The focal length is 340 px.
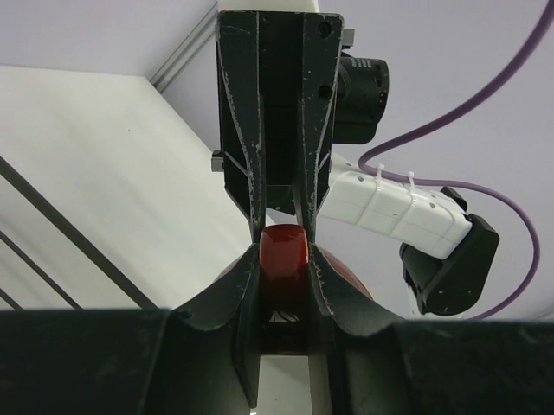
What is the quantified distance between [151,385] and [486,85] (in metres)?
0.803

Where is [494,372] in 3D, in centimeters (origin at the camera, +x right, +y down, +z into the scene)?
(1.9, 1.5, 3.0)

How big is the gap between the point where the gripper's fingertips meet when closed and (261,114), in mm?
71

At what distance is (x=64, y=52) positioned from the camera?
0.480 metres

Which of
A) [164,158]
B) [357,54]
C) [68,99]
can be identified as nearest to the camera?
[68,99]

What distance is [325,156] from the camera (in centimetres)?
19.1

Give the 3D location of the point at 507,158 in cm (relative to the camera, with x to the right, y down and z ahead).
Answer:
(47.5, -10.4, 70.3)

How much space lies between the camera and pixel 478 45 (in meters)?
0.646

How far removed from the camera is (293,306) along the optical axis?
11.2 cm

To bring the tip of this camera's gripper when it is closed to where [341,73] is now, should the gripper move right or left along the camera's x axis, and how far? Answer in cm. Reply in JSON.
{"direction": "right", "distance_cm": 4.6}

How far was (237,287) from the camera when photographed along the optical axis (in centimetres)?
9.4

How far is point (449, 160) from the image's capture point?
72.3cm

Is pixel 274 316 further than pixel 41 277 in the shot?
No

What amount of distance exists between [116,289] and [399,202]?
304 mm

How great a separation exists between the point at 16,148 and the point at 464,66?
746 millimetres

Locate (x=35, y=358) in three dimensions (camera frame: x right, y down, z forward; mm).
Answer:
(-23, 14, 32)

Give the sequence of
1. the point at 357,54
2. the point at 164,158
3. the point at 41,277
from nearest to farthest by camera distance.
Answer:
the point at 41,277
the point at 164,158
the point at 357,54

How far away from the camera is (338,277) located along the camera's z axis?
0.101 meters

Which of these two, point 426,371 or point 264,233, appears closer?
point 426,371

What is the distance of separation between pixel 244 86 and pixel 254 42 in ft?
0.077

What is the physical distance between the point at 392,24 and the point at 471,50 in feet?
0.527

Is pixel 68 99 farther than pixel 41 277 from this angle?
Yes

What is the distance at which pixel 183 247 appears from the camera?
47.7 centimetres

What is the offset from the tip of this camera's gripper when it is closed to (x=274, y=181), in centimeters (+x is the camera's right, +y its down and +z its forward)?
(-0.5, -3.6, 6.6)

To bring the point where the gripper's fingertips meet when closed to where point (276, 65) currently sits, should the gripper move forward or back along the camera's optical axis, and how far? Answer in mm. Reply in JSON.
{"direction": "forward", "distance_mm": 32}

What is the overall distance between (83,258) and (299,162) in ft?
0.933

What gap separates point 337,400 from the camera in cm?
6.4
